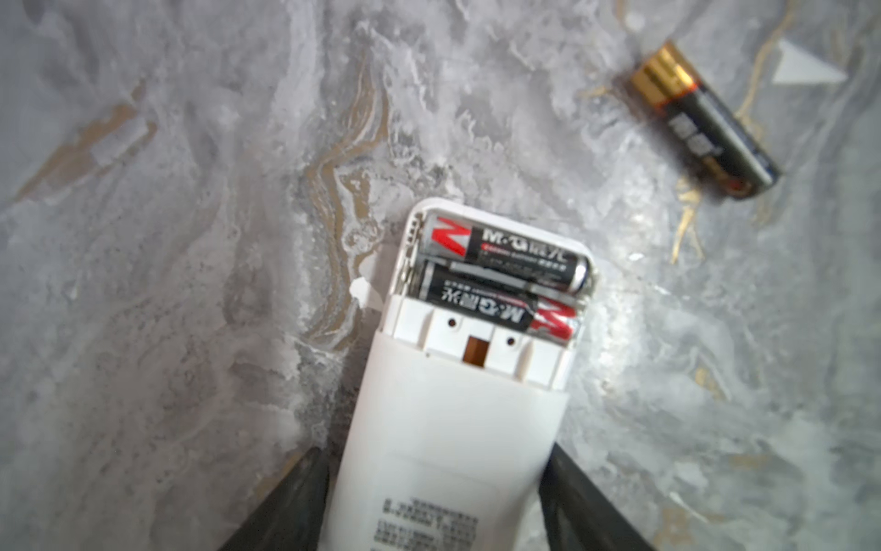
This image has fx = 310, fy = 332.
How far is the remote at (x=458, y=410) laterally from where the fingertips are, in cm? 0.7 centimeters to the right.
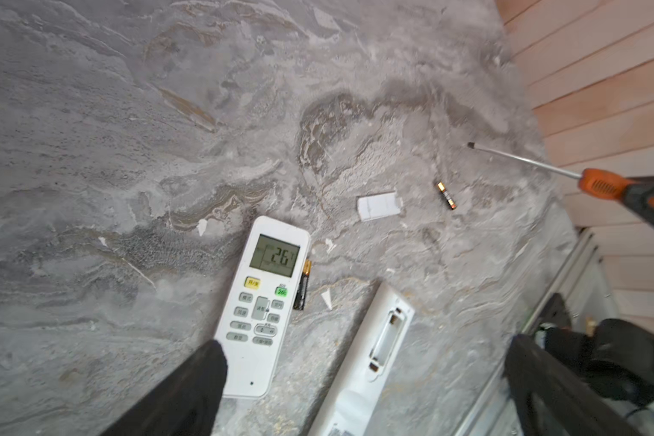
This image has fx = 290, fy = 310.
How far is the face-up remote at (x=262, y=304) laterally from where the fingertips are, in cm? 8.3 centimeters to the left.
